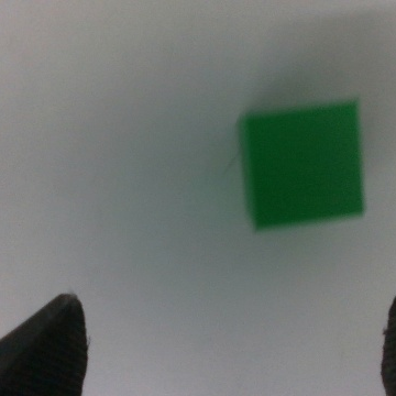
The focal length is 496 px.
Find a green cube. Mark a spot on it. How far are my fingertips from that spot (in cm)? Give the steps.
Where the fingertips would meet: at (232, 334), depth ~ 11.9 cm
Green cube: at (302, 163), depth ~ 21.1 cm
Ahead = object depth - fingertip depth = 21.1 - 11.9 = 9.2 cm
Right of the fingertips ~ 3.6 cm
Down from the fingertips ~ -4.8 cm
Total distance = sqrt(ahead**2 + right**2 + down**2) = sqrt(9.2**2 + 3.6**2 + (-4.8)**2) = 11.0 cm
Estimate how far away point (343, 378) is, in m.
0.275
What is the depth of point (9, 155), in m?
0.260
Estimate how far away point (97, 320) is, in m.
0.270
